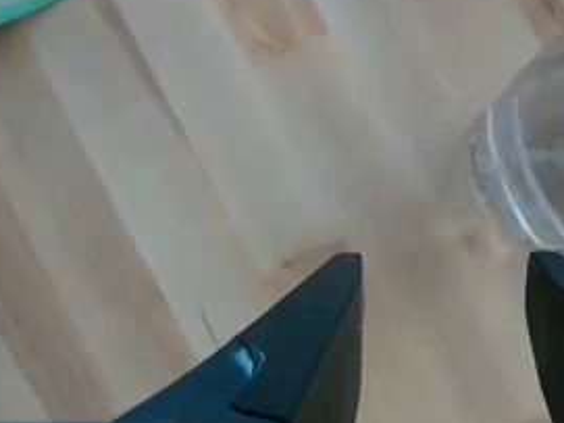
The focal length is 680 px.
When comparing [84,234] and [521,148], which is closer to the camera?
[521,148]

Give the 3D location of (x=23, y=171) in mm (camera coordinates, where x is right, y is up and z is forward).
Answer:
(-124, 20, 357)

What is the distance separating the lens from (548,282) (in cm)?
9.2

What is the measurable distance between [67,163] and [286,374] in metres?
0.306

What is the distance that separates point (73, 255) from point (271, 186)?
0.101 meters

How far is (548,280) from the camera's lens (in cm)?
9.2

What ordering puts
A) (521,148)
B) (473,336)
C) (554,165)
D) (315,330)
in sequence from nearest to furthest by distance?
(315,330) → (554,165) → (521,148) → (473,336)

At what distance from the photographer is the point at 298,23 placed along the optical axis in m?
0.340

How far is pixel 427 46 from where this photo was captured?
33.1 centimetres

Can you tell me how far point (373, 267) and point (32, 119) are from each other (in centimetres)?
18.3

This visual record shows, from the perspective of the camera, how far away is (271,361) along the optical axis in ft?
0.233

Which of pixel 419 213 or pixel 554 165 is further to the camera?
pixel 419 213

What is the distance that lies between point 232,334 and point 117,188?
0.297 feet

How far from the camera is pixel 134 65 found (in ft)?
1.151

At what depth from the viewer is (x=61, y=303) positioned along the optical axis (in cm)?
35.2

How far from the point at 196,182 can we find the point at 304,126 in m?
0.060

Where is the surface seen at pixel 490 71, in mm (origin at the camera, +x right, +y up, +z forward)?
(104, 70, 326)

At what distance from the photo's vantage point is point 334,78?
0.337 meters

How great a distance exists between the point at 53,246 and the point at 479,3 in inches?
9.56

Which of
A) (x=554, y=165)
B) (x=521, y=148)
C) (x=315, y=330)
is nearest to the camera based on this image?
(x=315, y=330)

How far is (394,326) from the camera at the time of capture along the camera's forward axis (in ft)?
1.081

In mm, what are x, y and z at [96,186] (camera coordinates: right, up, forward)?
(-88, 13, 351)

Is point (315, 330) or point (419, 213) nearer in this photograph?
point (315, 330)
